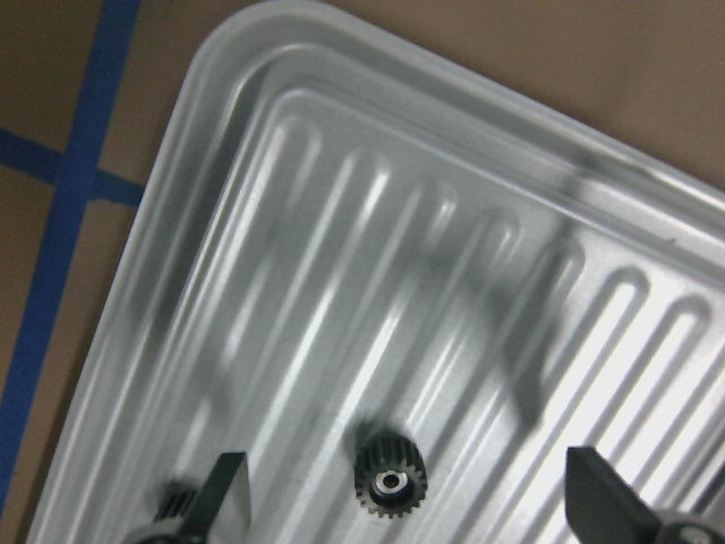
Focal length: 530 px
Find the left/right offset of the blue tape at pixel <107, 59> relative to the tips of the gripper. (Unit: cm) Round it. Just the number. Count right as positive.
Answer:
-8
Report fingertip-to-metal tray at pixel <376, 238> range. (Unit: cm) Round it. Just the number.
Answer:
7
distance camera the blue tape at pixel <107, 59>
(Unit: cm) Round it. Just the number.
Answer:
14
